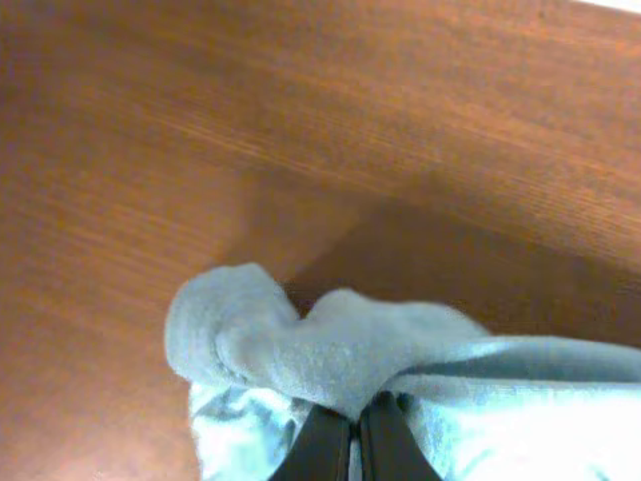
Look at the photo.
(1) Distance of point (395, 143) from the lens?
Solution: 25.0 centimeters
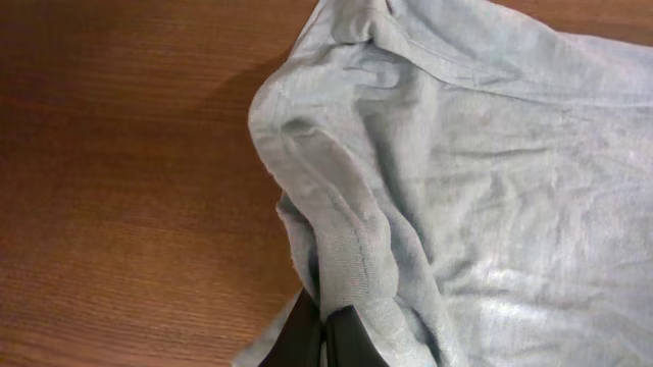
(2) Distance of point (459, 331) from the lens?
Solution: 18.6 centimeters
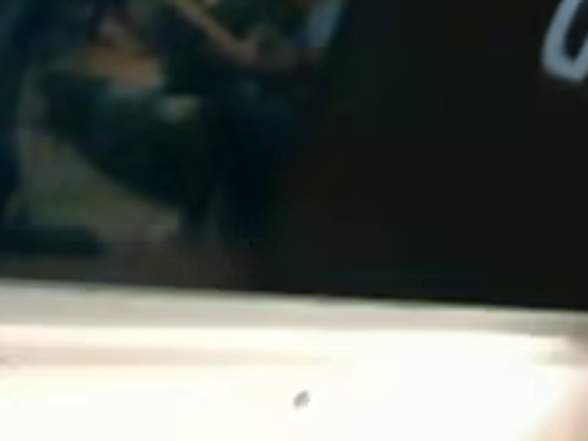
(3) Distance of point (109, 223) from the lens?
Solution: 59.4 centimeters
